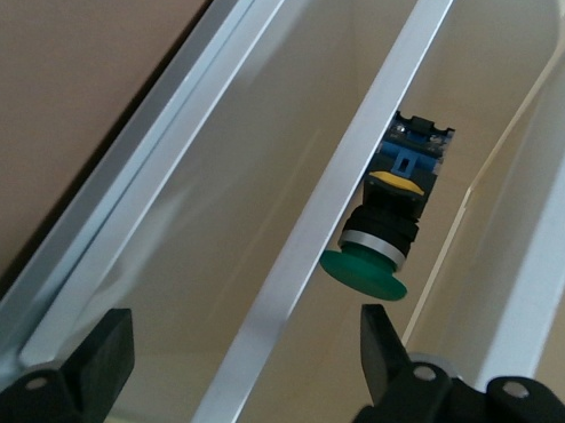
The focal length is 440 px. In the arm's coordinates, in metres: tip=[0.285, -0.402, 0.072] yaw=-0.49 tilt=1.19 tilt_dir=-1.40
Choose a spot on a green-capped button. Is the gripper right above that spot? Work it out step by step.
Green-capped button: pixel (382, 216)
Spot straight below the gripper: (144, 252)
Offset right in the image ≈ 0.069 m
Offset up in the image ≈ -0.005 m (measured parallel to the ground, though from here the point appears above the landing spot)
Image right, in the arm's axes = (cos(yaw), sin(yaw)) = (cos(-0.49), sin(-0.49)) = (0.882, -0.471)
Image up, in the arm's axes = (-sin(yaw), cos(yaw)) = (0.471, 0.882)
Move = offset right × image right + offset up × image up = 0.069 × (0.882, -0.471) + (-0.005) × (0.471, 0.882) = (0.059, -0.037) m
Goal = tip + move = (0.285, -0.402) + (0.059, -0.037) = (0.344, -0.439) m
Distance to move = √(0.059² + (-0.037)²) = 0.070 m
Lined up (within 0.02 m)? 0.070 ≥ 0.02, so no
